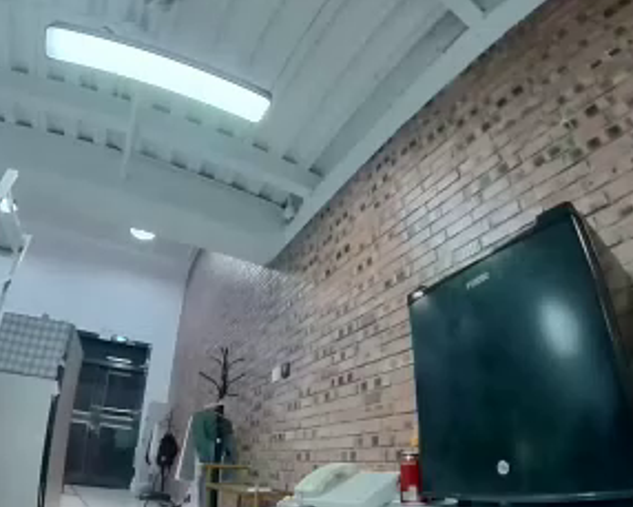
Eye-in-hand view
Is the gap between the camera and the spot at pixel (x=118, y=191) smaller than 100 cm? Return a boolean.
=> False
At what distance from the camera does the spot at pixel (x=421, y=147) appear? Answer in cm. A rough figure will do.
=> 162 cm
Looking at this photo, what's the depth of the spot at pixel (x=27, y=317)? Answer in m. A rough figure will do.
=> 2.32 m
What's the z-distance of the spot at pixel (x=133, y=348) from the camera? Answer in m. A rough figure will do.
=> 5.99 m
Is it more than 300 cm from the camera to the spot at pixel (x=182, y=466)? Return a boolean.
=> False
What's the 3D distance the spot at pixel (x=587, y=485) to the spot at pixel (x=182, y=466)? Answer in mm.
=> 2401 mm
